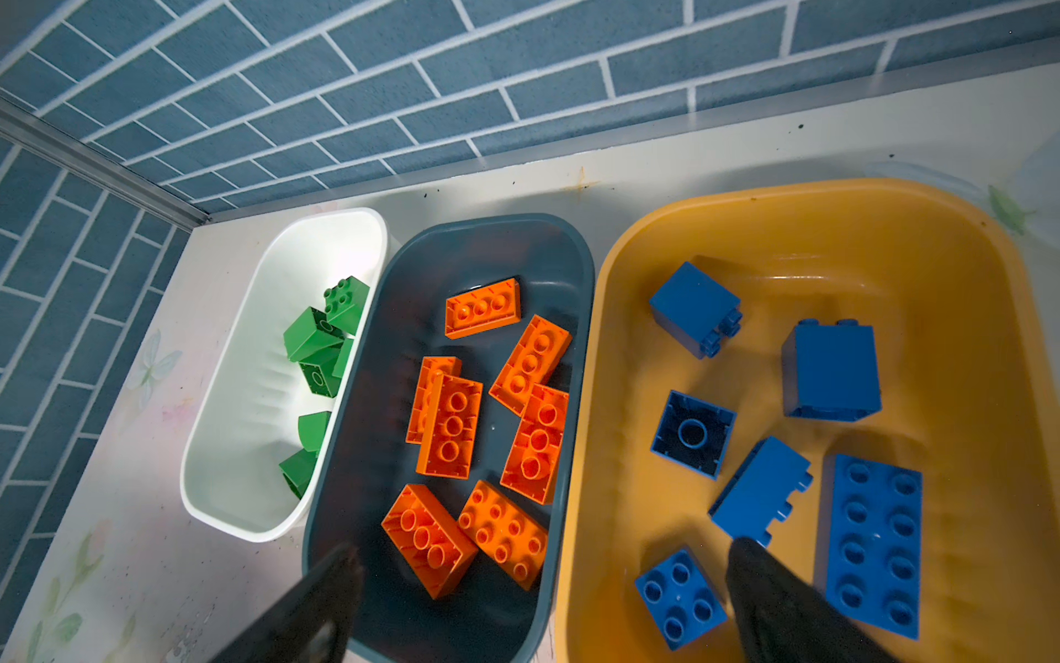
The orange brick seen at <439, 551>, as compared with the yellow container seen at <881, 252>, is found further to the left in the image.
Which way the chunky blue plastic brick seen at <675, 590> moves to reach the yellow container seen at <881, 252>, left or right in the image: right.
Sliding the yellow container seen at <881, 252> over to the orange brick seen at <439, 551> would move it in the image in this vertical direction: down.
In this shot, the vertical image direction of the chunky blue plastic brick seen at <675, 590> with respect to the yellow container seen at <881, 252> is down.
